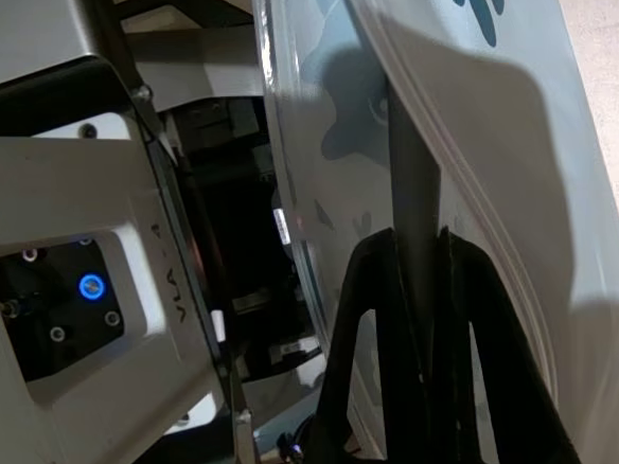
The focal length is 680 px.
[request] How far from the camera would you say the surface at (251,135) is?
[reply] Roughly 850 mm from the viewpoint.
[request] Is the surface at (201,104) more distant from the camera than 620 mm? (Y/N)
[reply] Y
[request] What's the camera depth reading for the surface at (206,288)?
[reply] Maybe 463 mm.
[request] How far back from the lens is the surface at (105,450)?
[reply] Approximately 281 mm.
